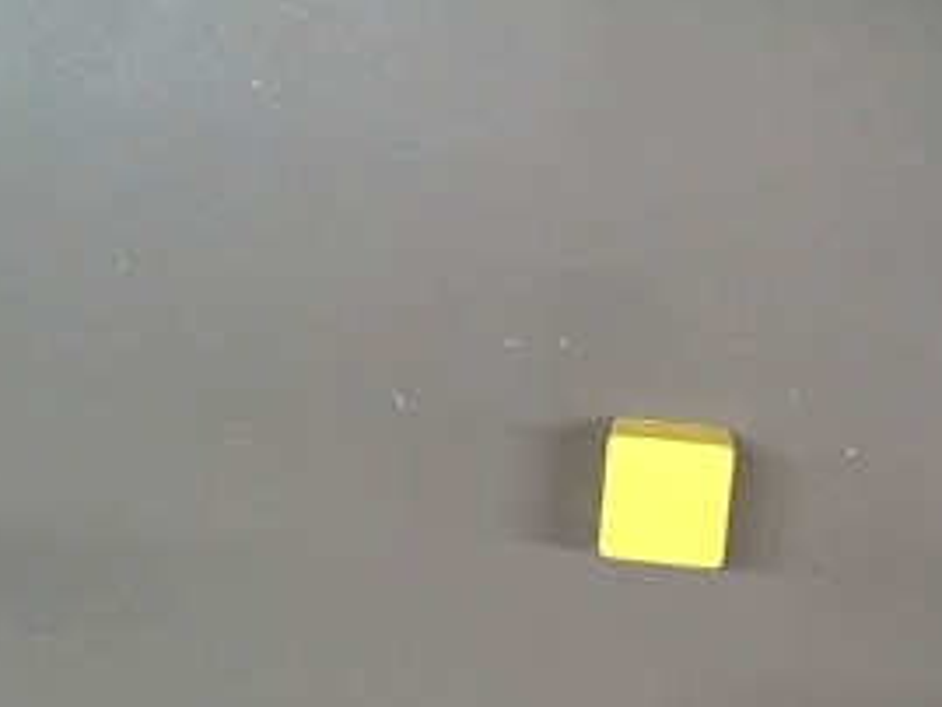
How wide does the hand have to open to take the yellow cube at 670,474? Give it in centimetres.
5.0
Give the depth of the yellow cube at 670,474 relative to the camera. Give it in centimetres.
53.4
